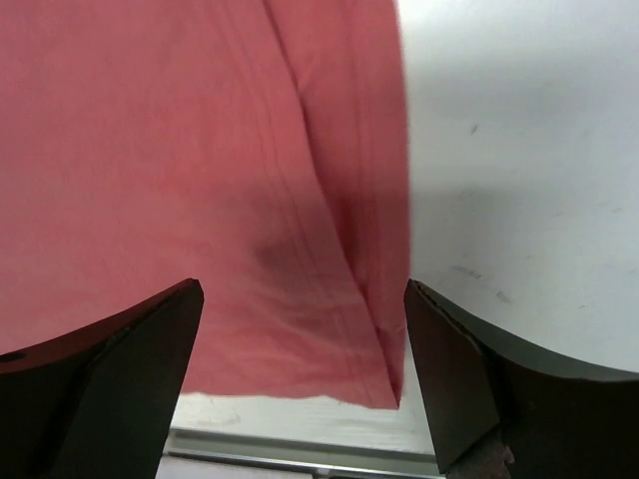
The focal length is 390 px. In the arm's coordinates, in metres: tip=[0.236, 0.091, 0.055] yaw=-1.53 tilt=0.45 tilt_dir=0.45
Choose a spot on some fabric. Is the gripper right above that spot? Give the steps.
Fabric: at (216, 142)
Where the gripper would land: (324, 237)
Offset right in the image ≈ -0.051 m
Offset up in the image ≈ 0.043 m
Image right, in the arm's axes = (cos(yaw), sin(yaw)) = (cos(-1.53), sin(-1.53)) = (0.041, -0.999)
Image up, in the arm's axes = (-sin(yaw), cos(yaw)) = (0.999, 0.041)
Move = offset right × image right + offset up × image up = -0.051 × (0.041, -0.999) + 0.043 × (0.999, 0.041) = (0.041, 0.053) m
Goal = tip + move = (0.236, 0.091) + (0.041, 0.053) = (0.277, 0.144) m
Length of the move = √(0.041² + 0.053²) = 0.067 m
Lined up (within 0.02 m)? 0.067 ≥ 0.02, so no
